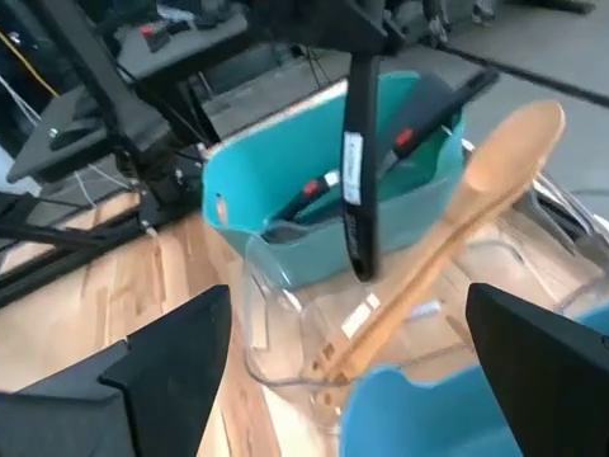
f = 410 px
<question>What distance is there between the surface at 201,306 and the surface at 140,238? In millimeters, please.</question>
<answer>630 millimeters</answer>
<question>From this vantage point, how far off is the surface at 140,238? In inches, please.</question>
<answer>26.4 inches</answer>
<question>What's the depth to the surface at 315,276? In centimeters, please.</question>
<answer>44.6 centimeters</answer>
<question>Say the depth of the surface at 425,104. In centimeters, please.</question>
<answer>41.8 centimeters</answer>
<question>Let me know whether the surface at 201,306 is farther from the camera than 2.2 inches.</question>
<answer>Yes</answer>
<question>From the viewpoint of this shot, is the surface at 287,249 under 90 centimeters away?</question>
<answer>Yes</answer>
